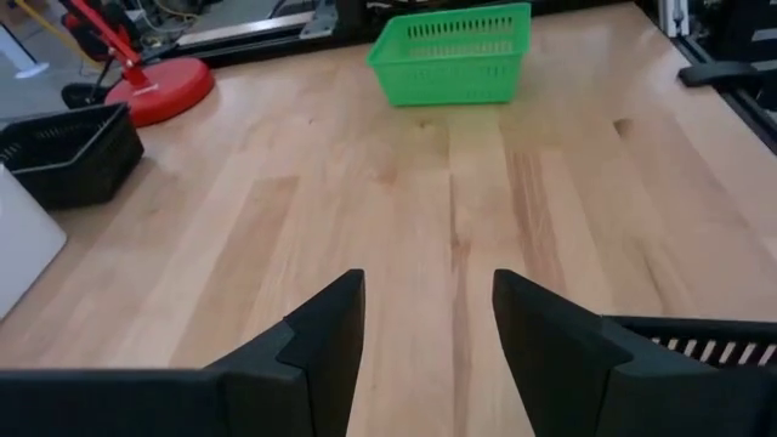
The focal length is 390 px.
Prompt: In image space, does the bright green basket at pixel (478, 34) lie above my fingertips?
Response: yes

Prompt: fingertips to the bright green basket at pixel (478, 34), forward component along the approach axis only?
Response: approx. 38 cm

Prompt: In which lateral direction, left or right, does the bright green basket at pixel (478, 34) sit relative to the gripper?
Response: right

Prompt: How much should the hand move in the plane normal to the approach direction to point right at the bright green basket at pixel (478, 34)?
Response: 9 cm right and 10 cm up

